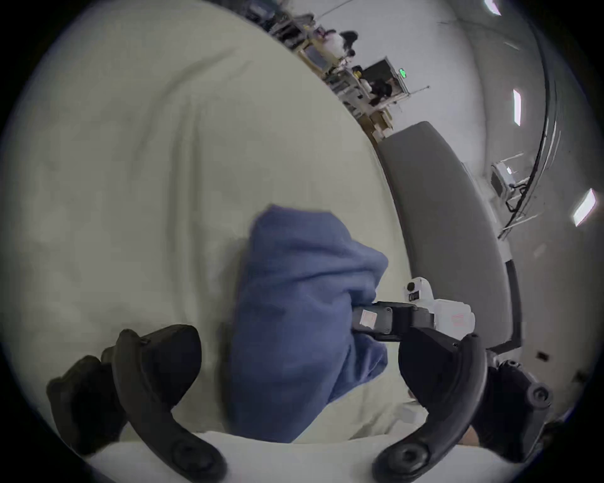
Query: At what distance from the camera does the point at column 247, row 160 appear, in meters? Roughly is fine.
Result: 0.17 metres
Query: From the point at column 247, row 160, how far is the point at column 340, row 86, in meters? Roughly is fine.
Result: 3.81 metres
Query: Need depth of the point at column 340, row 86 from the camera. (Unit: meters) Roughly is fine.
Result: 2.51 metres
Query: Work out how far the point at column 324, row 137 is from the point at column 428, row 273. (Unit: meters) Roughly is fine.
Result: 0.76 metres
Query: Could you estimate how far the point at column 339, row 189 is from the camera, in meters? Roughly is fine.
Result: 0.32 metres
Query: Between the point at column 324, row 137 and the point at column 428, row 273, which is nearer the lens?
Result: the point at column 324, row 137
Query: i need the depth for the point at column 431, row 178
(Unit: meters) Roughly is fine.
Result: 0.81 metres
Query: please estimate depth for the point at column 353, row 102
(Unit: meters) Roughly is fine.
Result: 2.72 metres
